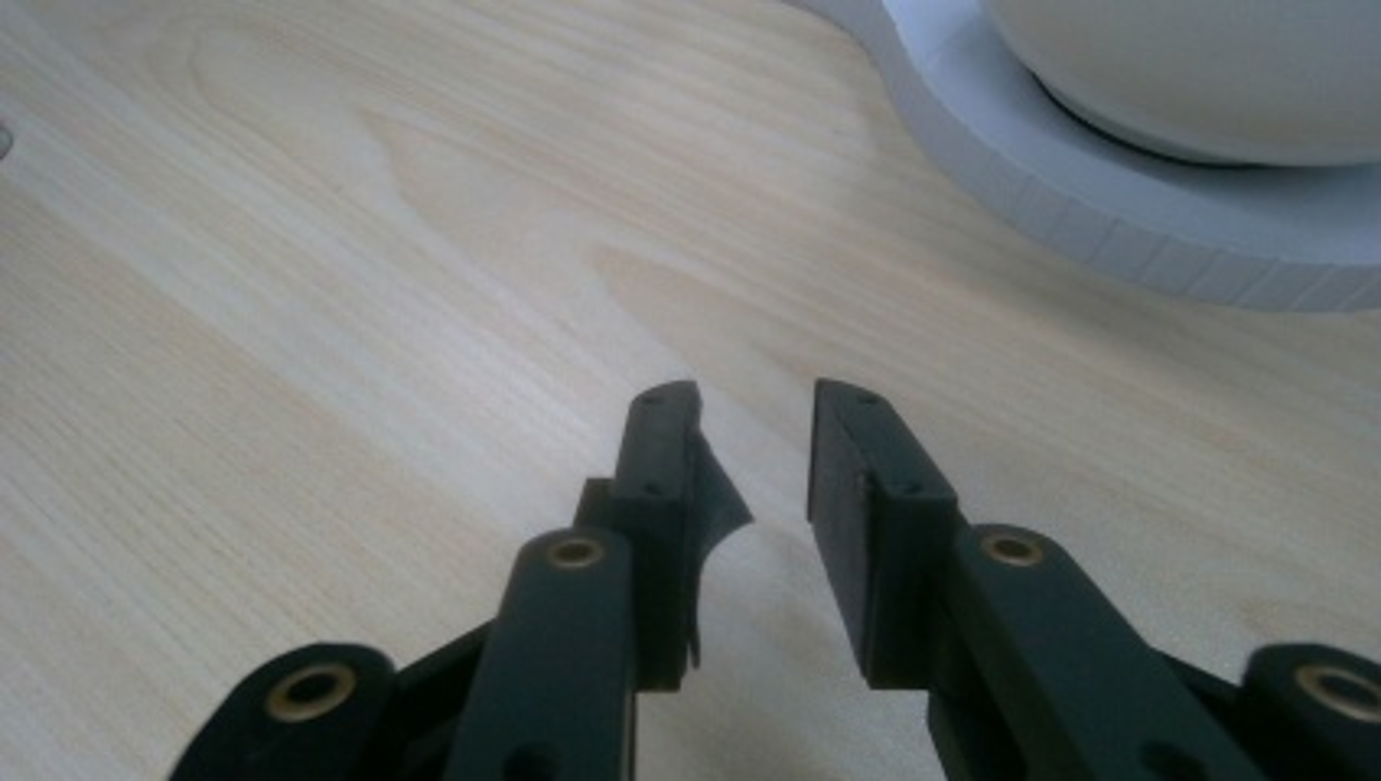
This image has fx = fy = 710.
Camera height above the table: 5.1 inches
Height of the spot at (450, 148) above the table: 0.0 inches
